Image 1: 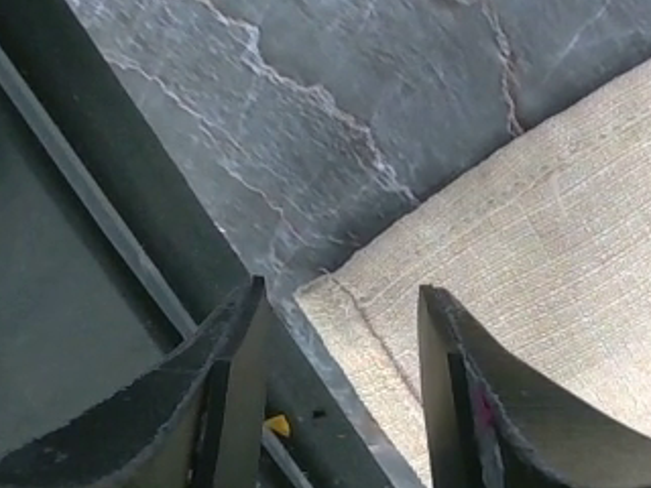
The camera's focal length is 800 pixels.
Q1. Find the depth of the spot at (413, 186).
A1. approximately 0.163 m

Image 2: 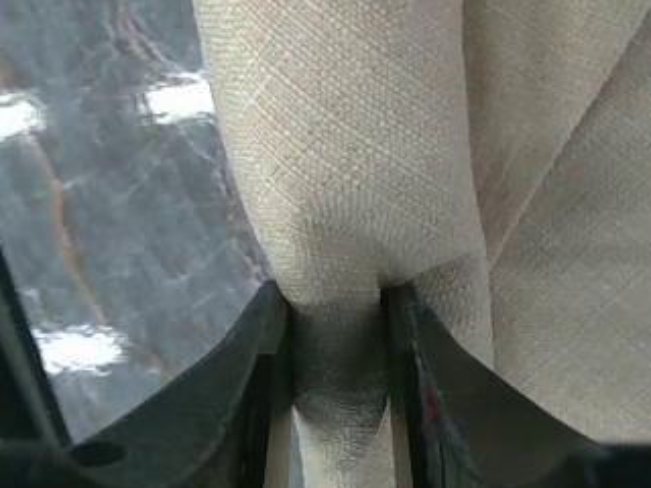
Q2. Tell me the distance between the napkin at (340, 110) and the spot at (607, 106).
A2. approximately 0.049 m

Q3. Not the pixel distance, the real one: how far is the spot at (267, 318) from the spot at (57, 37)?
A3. approximately 0.073 m

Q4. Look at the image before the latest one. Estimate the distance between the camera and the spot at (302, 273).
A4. approximately 0.169 m

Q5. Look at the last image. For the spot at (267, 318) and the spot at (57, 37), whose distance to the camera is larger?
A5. the spot at (57, 37)

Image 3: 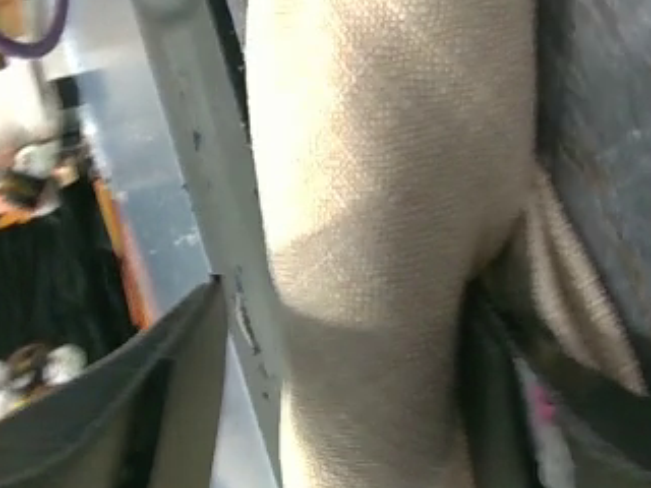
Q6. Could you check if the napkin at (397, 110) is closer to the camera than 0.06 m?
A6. no

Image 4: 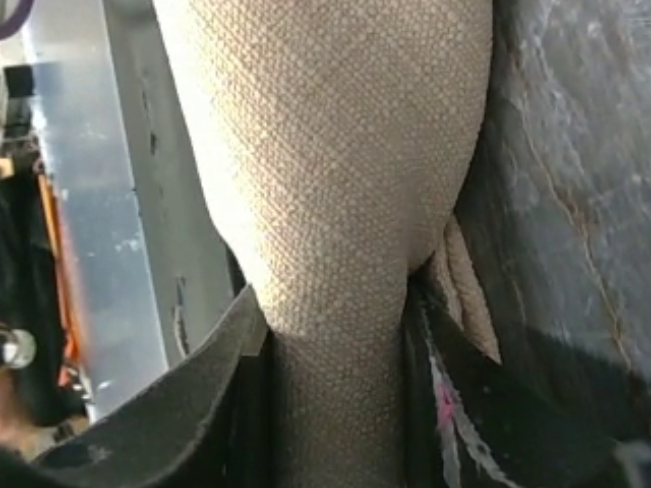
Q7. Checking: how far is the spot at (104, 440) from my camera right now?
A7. approximately 0.081 m

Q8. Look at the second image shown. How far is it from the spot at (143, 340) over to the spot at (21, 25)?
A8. approximately 0.074 m

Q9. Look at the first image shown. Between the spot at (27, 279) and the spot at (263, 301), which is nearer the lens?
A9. the spot at (263, 301)

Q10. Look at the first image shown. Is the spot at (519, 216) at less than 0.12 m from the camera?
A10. no

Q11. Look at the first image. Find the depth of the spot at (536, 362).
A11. approximately 0.175 m

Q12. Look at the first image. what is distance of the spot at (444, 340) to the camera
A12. approximately 0.113 m

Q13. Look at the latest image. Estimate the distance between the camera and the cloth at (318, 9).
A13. approximately 0.107 m

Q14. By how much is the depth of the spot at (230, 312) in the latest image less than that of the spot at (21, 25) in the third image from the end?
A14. 0.026 m

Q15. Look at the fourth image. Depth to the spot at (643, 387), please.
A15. approximately 0.104 m

